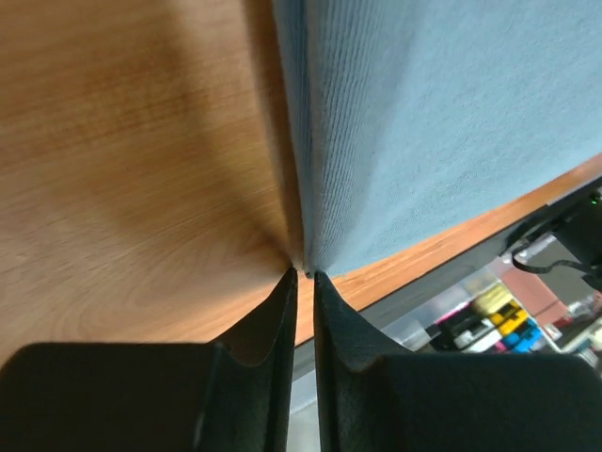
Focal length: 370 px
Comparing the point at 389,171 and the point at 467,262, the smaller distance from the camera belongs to the point at 389,171.
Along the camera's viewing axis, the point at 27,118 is 5.1 cm out.
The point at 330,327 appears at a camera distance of 8.9 cm.
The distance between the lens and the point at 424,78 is 8.6 cm.
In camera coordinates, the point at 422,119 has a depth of 10.0 cm.
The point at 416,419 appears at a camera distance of 3.0 cm.
